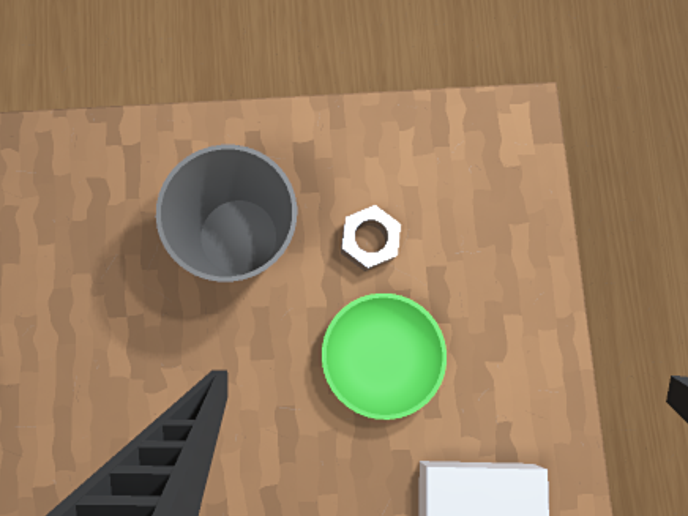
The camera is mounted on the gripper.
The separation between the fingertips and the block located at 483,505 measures 31 cm.
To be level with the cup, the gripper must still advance 33 cm.
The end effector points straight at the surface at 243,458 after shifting 8 cm to the left and 18 cm down.
